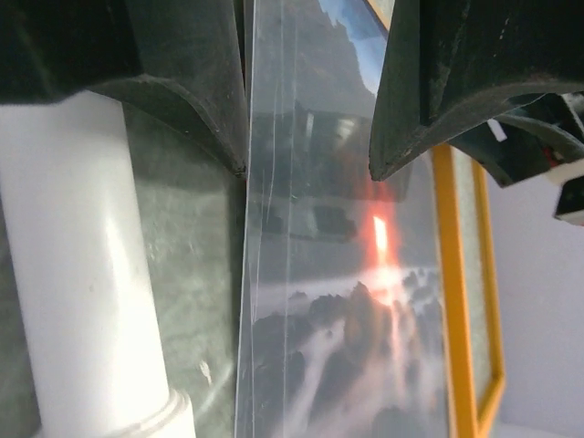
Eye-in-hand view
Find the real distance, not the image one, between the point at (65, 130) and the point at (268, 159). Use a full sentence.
The distance separating the point at (65, 130) and the point at (268, 159) is roughly 102 millimetres.
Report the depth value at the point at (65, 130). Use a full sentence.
Looking through the camera, the point at (65, 130) is about 77 millimetres away.
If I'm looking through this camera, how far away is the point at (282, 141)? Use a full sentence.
The photo places the point at (282, 141) at a depth of 184 millimetres.
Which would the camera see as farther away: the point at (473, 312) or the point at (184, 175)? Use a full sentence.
Of the point at (473, 312) and the point at (184, 175), the more distant from the viewpoint is the point at (473, 312).
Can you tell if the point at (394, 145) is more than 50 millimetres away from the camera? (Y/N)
Y
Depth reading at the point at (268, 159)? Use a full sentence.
The camera sees the point at (268, 159) at a depth of 174 millimetres.
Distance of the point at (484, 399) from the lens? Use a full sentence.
The photo places the point at (484, 399) at a depth of 562 millimetres.
